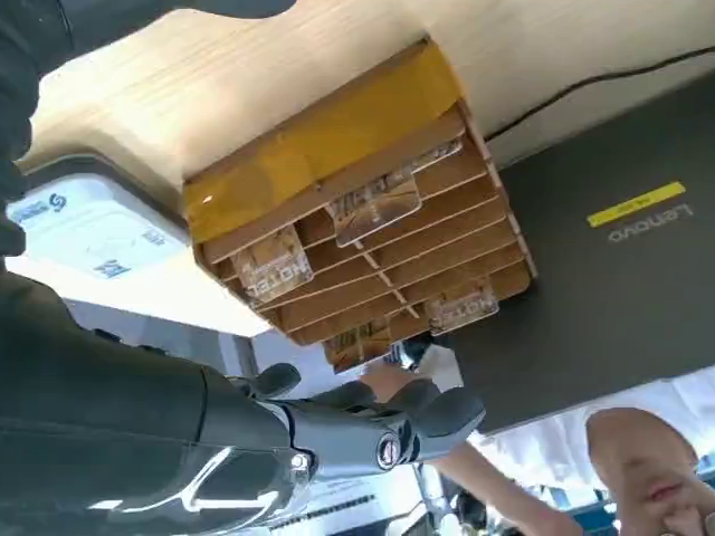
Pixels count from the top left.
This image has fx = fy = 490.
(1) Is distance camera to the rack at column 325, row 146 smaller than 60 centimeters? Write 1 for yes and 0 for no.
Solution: 1
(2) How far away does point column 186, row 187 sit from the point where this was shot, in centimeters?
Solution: 35.5 centimeters
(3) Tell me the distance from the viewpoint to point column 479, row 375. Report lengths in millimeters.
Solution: 383 millimeters
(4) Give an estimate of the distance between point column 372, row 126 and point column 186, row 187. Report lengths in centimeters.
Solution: 14.8 centimeters
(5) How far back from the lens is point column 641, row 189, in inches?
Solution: 16.2 inches
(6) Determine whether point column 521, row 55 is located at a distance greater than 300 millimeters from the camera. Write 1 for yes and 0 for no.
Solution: 1
